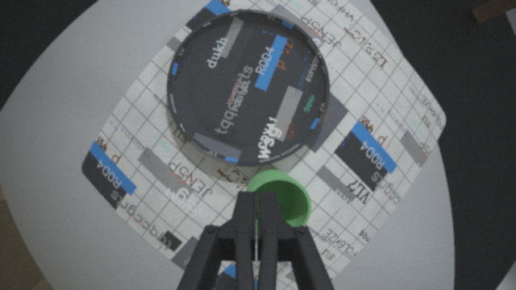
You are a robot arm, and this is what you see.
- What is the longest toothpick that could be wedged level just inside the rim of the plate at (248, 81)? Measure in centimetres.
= 14
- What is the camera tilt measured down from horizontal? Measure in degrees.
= 86
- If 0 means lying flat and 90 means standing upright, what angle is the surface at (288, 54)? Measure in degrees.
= 0
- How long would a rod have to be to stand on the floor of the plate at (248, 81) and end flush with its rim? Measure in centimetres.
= 1
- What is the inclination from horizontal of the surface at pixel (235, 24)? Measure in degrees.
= 24
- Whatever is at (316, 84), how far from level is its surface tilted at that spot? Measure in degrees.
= 26
